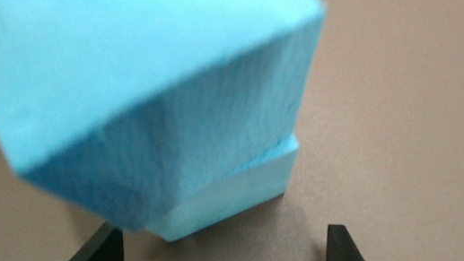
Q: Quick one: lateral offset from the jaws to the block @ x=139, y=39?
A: From here, 10 mm left.
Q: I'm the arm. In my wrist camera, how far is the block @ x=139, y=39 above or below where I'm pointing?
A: Should be 83 mm up.
